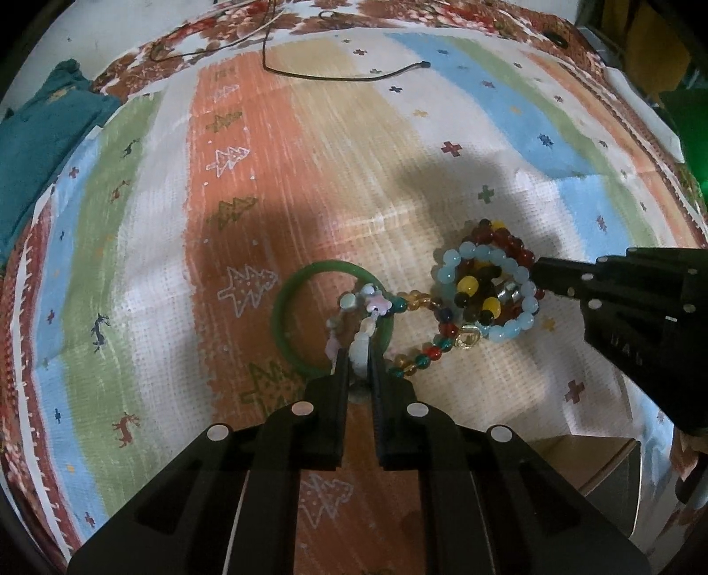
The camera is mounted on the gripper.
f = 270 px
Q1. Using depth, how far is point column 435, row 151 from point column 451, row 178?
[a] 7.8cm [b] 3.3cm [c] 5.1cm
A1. [b] 3.3cm

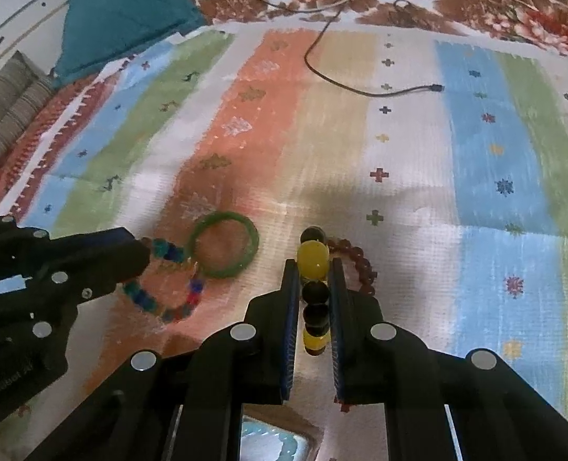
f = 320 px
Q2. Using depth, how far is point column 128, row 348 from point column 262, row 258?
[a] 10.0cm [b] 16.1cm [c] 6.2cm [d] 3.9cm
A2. [b] 16.1cm

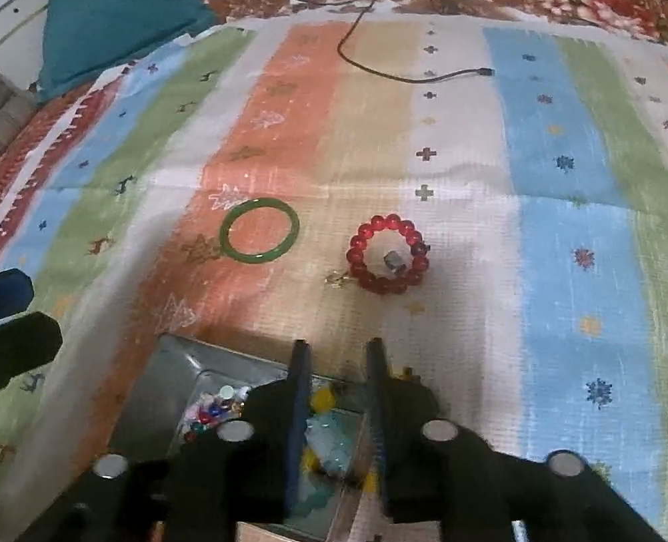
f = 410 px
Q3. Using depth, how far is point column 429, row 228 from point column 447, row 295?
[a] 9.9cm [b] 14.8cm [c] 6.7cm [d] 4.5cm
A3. [c] 6.7cm

